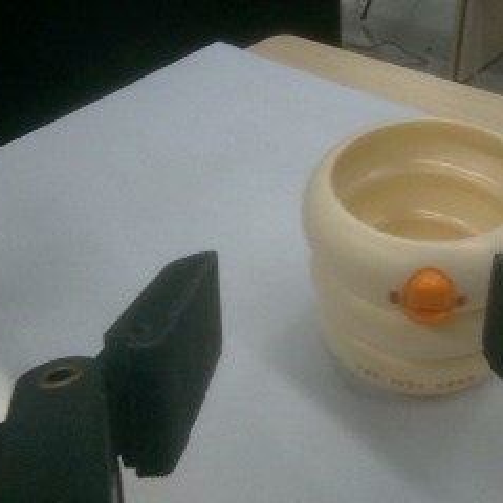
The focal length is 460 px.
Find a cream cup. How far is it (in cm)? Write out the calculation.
Pixel: (430, 195)
Edge pixels: (354, 369), (473, 126)
Span in pixels = √((473 − 354)² + (369 − 126)²) = 271 px
Actual span ≈ 12.6 cm
Depth = focal length × actual span ÷ span in pixels = 460 × 12.6 ÷ 271 = 21.4 cm
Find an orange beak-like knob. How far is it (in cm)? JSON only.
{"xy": [430, 298], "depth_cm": 15.6}
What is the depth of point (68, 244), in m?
0.325
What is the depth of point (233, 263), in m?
0.298
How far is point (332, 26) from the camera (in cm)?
126.3
